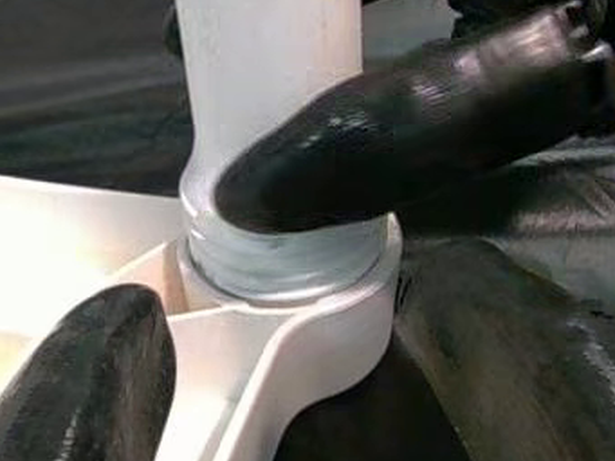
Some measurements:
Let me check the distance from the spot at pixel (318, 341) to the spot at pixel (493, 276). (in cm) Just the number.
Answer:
9.1
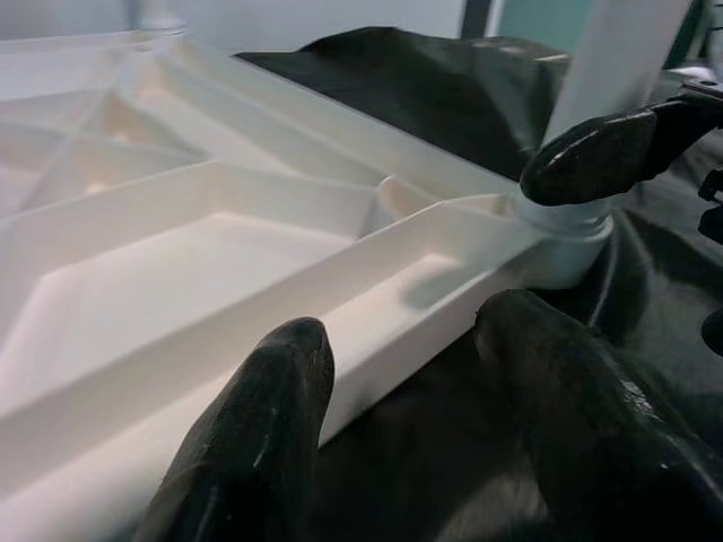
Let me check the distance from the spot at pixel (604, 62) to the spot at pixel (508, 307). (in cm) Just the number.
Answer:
16.2
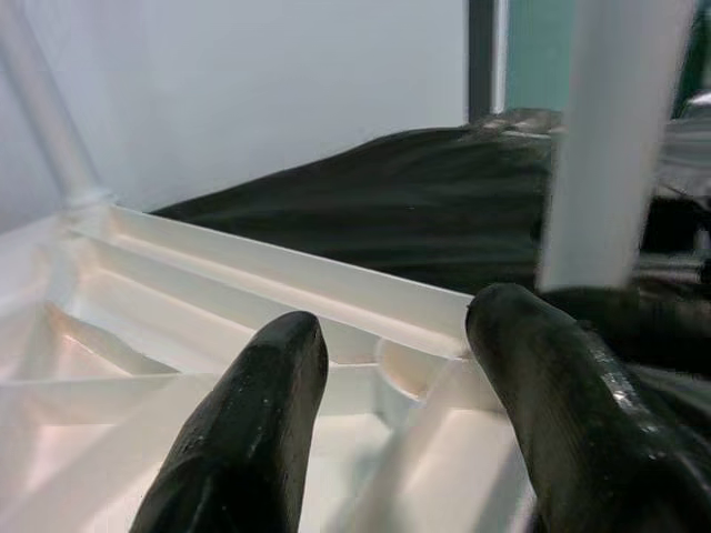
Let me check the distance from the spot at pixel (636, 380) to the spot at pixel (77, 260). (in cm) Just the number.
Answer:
39.6
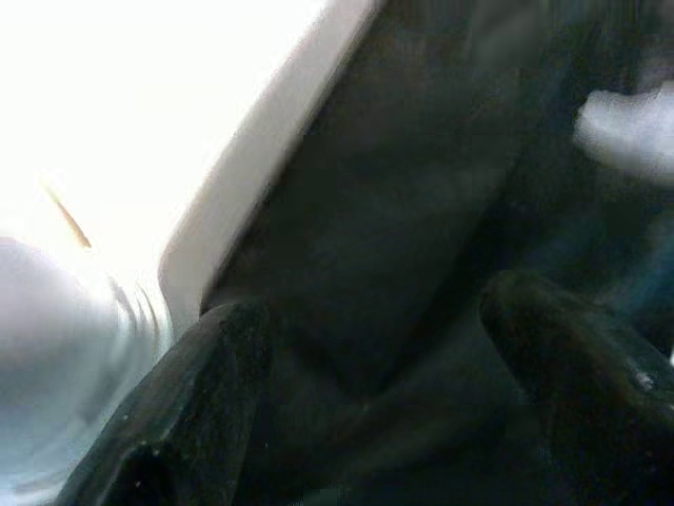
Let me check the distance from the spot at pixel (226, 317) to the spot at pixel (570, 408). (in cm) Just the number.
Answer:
6.1
